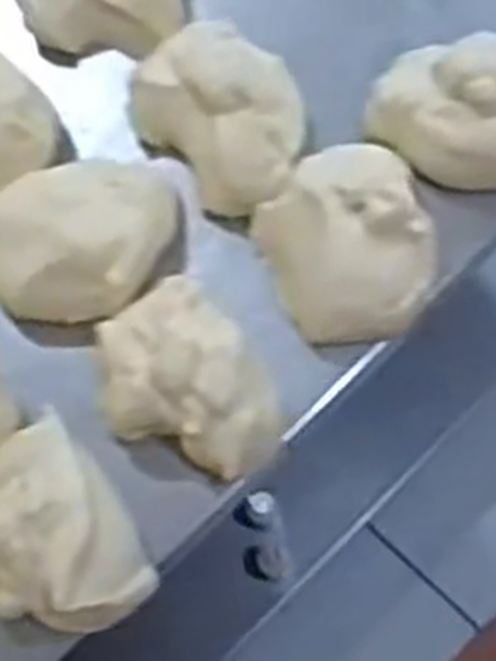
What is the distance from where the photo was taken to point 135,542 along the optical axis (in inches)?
27.05

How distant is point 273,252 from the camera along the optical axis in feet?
2.451

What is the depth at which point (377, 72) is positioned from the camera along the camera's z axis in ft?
2.633

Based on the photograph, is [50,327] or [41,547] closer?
[41,547]

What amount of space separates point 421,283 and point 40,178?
0.240 metres

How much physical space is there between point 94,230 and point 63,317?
5.7 centimetres

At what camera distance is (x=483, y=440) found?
1.516m

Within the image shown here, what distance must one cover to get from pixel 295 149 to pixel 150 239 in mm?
106

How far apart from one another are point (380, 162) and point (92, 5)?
22.2 centimetres

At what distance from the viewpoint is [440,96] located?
0.747 metres

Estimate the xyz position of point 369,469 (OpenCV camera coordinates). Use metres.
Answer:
(0.148, 0.170, 1.439)

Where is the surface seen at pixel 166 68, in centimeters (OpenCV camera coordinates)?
(-5.0, -16.0, 76.0)

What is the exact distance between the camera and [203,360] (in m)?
0.679

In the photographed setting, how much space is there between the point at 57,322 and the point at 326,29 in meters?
0.269

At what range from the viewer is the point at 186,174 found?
77.5cm

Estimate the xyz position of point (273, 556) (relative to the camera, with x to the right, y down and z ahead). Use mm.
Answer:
(28, 248, 1291)

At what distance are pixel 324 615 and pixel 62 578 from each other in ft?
2.938

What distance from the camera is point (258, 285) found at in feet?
2.476

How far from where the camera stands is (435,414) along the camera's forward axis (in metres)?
1.491
